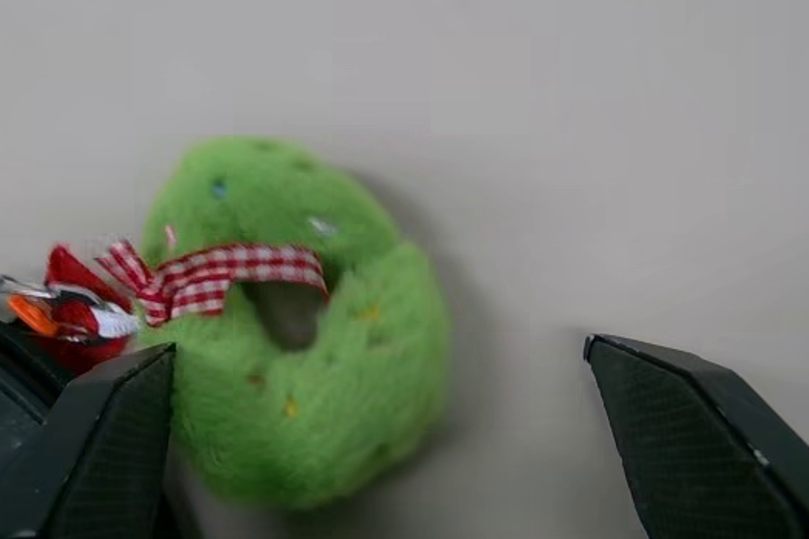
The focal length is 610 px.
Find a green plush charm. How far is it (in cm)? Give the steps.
Pixel: (306, 393)
Opposite edges: (294, 145), (294, 507)
Span in the image = 507 - 145 = 362 px
True span ~ 6.0 cm
Depth = focal length * true span / span in the image = 610 * 6.0 / 362 = 10.1 cm
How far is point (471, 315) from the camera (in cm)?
10.7
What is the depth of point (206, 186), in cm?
10.1
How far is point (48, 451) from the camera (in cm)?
6.7
